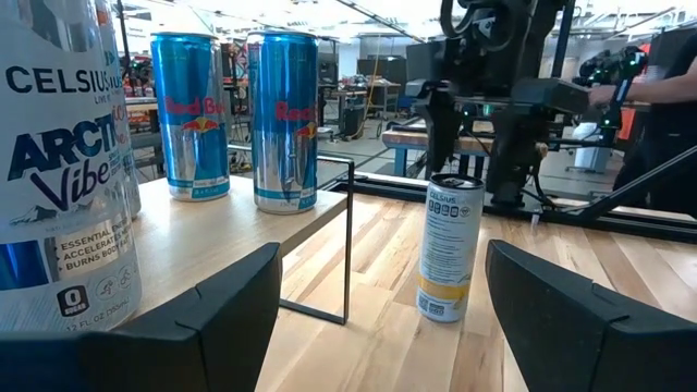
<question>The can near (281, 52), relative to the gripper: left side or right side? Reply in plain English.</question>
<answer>Relative to my fingers, the can near (281, 52) is on my left.</answer>
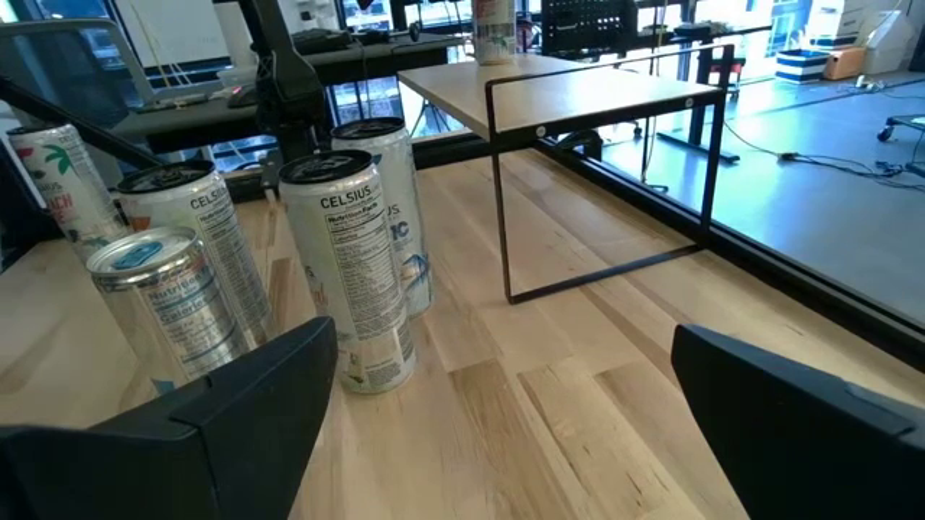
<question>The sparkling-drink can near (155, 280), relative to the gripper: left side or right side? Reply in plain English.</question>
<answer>Relative to my fingers, the sparkling-drink can near (155, 280) is on my left.</answer>
